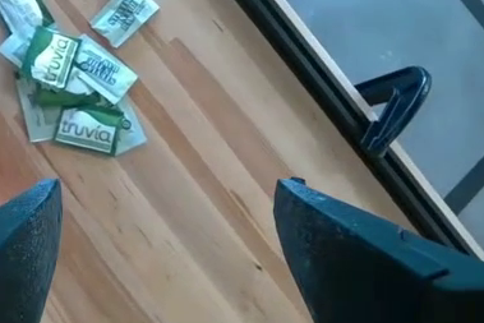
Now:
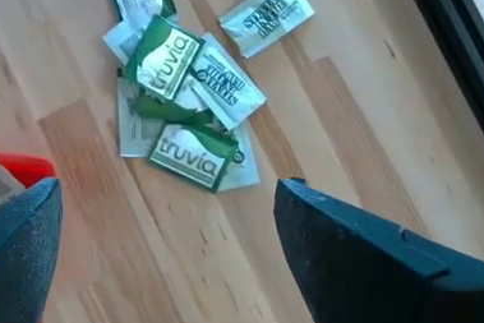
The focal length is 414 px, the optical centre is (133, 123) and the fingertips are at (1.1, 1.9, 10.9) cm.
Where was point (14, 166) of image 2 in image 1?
out of view
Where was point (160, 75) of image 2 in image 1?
[50, 70]
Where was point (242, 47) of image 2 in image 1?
[111, 40]
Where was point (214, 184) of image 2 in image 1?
[112, 149]
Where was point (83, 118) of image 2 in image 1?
out of view
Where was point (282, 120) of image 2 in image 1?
[153, 89]
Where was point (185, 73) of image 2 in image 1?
[71, 66]
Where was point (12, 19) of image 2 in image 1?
out of view
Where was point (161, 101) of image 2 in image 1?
[55, 91]
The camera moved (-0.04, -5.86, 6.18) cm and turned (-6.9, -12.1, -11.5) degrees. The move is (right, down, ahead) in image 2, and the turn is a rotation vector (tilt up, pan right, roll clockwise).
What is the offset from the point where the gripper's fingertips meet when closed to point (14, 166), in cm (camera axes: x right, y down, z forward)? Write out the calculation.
In image 1: out of view, so can't triangulate
Depth by eye ≈ 24.9 cm
Right of the camera = (x − centre x) × depth / focal length = (14 − 133) × 24.9 / 414 = -7.2 cm
Down from the camera = (y − centre y) × depth / focal length = (166 − 123) × 24.9 / 414 = 2.6 cm
From the fingertips = (right, down, depth) − fingertips = (-7.2, 2.6, 24.9) − (1.1, 1.9, 10.9) = (-8.3, 0.7, 14.0) cm
Between the fingers? no
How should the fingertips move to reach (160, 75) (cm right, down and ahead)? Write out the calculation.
In image 1: (50, 70)
Lens distortion: small
Corrected for the turn = (50, 70) rotated by (6.9, 12.1, 11.5) degrees = (154, 13)
Parallax in y = 13 − 75 = -62 px
Pixels from centre = 13 − 123 = -110 px
Depth = (focal length × move down − pixels from centre × move ahead) / parallax = (414 × (-5.86) − (-110) × 6.18) / (-62) = (-2426.04 − (-679.8)) / (-62) = -1746.24 / (-62) = 28.2 cm
Right of the camera = (x − centre x) × depth / focal length = (160 − 133) × 28.2 / 414 = 1.8 cm
Down from the camera = (y − centre y) × depth / focal length = (75 − 123) × 28.2 / 414 = -3.3 cm
From the fingertips = (right, down, depth) − fingertips = (1.8, -3.3, 28.2) − (1.1, 1.9, 10.9) = (0.7, -5.2, 17.3) cm
Between the fingers? no
